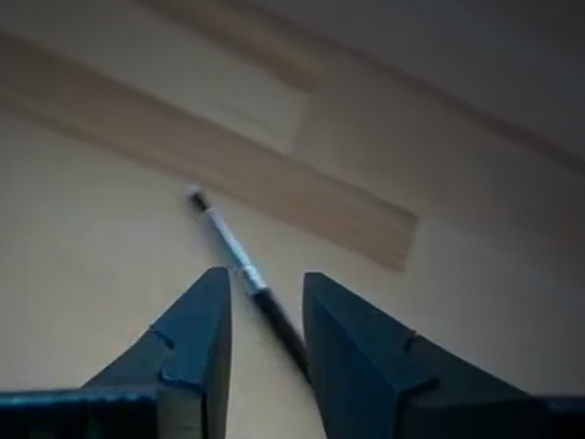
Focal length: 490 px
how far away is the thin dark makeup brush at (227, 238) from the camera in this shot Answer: 15.4 cm
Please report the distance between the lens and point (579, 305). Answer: 19.8 cm
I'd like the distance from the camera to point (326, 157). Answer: 17.0 cm
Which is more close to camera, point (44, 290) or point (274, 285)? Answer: Point (44, 290)
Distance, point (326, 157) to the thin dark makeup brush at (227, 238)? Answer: 4.4 cm
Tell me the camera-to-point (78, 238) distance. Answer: 13.9 cm
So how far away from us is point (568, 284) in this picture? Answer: 19.7 cm
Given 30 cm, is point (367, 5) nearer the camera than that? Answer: Yes
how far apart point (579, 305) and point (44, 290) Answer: 18.8 cm
